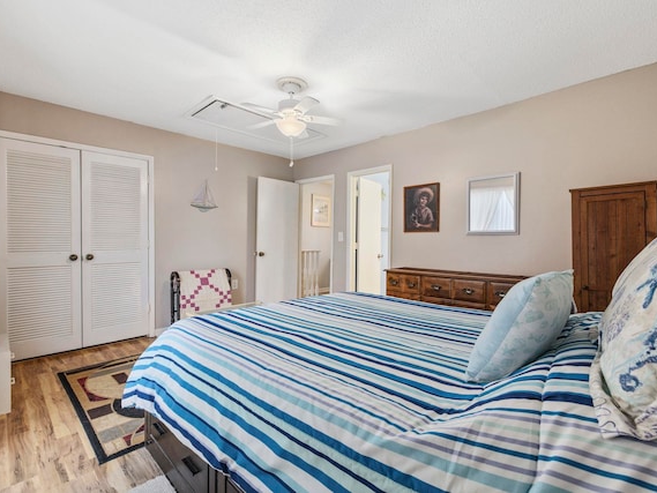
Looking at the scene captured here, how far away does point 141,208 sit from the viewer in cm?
380

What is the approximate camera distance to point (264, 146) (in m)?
4.54

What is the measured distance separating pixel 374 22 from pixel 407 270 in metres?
2.25

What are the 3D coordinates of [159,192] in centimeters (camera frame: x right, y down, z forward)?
(-197, -64, 393)

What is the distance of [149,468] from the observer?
174cm

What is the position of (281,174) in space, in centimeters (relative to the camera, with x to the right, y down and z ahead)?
(-73, -112, 516)

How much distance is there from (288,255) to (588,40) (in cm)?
406

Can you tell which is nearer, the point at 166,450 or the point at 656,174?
the point at 166,450

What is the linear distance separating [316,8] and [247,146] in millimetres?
2890

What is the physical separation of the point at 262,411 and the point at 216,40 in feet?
7.30

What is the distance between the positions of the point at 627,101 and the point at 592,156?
0.43m

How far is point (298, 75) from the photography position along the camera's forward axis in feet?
8.45

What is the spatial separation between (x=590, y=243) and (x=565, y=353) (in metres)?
1.75

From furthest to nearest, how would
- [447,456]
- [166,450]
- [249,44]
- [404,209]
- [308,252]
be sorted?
[308,252] → [404,209] → [249,44] → [166,450] → [447,456]

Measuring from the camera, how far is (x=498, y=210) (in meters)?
3.09

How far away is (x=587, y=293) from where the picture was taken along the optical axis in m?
2.24

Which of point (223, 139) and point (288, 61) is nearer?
point (288, 61)

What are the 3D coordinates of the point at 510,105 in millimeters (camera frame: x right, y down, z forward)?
(1692, -1302, 2985)

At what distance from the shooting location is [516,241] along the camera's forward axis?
2.98 metres

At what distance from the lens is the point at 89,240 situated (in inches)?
136

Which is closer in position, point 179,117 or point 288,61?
point 288,61

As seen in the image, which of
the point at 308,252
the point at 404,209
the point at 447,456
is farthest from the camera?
the point at 308,252

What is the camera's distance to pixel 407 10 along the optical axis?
6.03 ft
